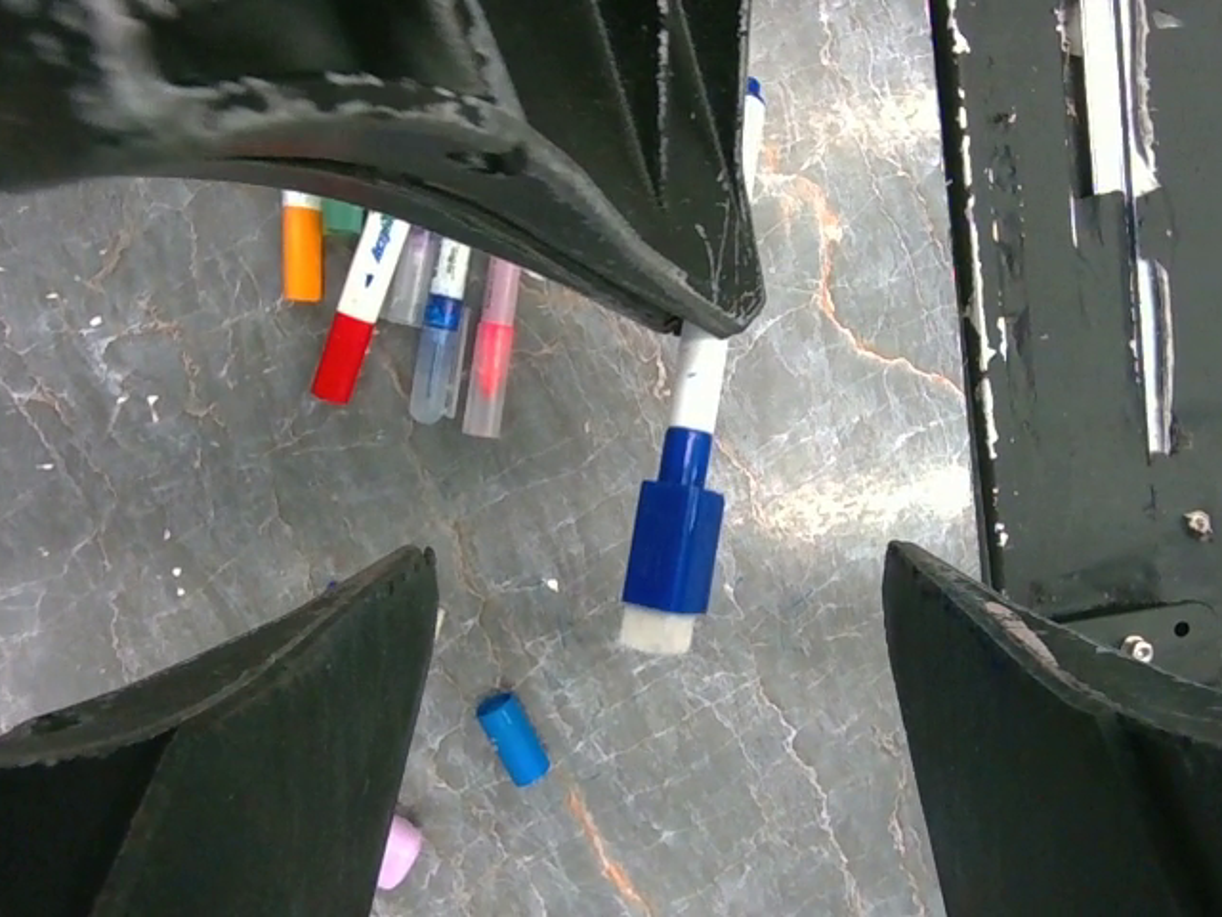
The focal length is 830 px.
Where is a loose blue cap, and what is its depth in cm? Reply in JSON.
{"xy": [516, 738], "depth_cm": 29.2}
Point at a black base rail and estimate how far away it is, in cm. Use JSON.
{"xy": [1089, 287], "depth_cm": 30.1}
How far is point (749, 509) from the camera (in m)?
0.302
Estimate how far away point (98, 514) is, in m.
0.285
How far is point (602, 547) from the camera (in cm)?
30.0
